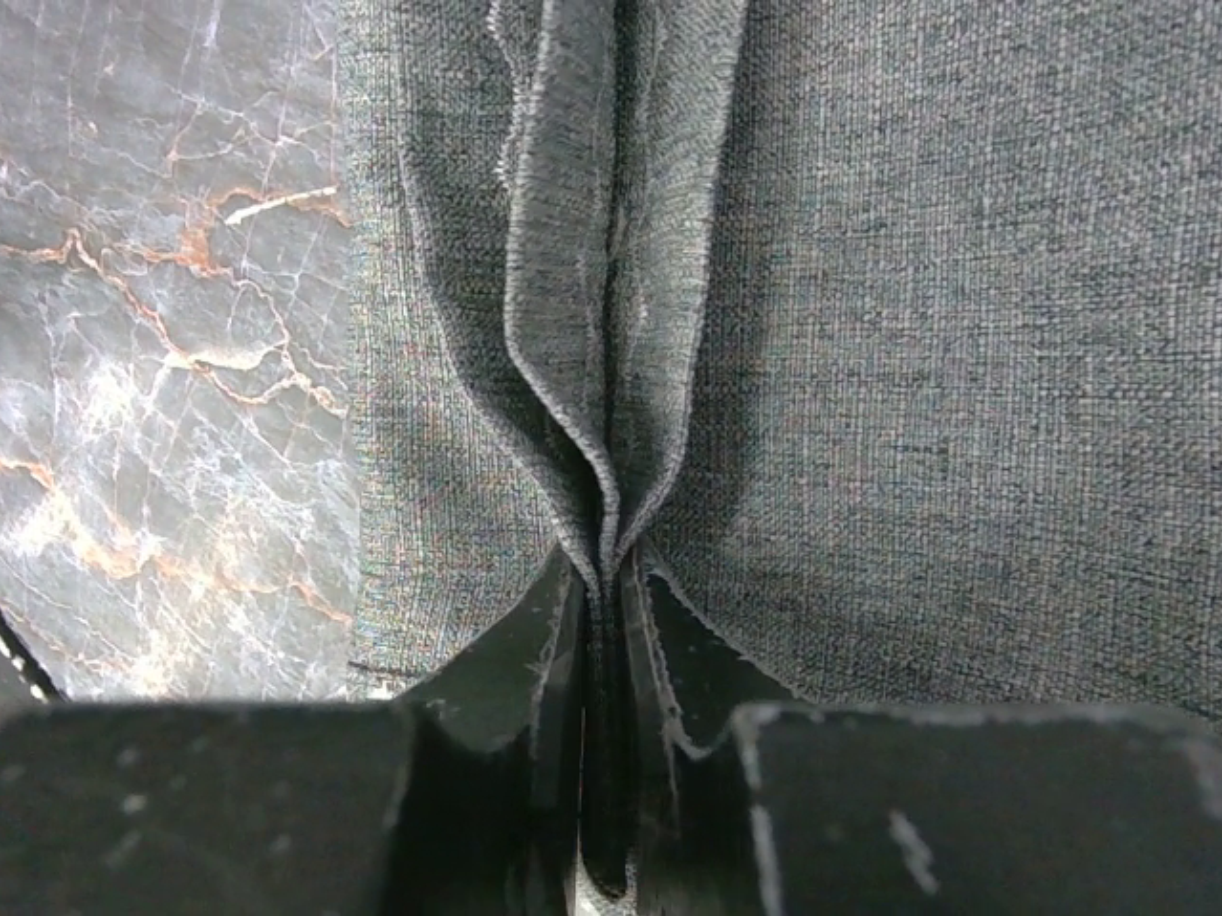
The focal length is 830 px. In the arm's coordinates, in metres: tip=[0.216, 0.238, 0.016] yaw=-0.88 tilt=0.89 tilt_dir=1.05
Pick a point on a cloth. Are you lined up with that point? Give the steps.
Cloth: at (840, 276)
Where the gripper would land if lowered straight down: (626, 545)
Gap right in the picture ≈ 0.040 m
Gap up in the picture ≈ 0.047 m
Picture right, in the arm's axes = (cos(yaw), sin(yaw)) = (cos(-0.88), sin(-0.88)) = (0.637, -0.771)
Picture up, in the arm's axes = (-sin(yaw), cos(yaw)) = (0.771, 0.637)
Move = gap right * picture right + gap up * picture up = 0.040 * (0.637, -0.771) + 0.047 * (0.771, 0.637) = (0.062, -0.001) m
Target = tip + move = (0.216, 0.238) + (0.062, -0.001) = (0.278, 0.237) m
Distance to move = sqrt(0.062^2 + (-0.001)^2) = 0.062 m
Lined up (within 0.02 m)? 0.062 >= 0.02, so no
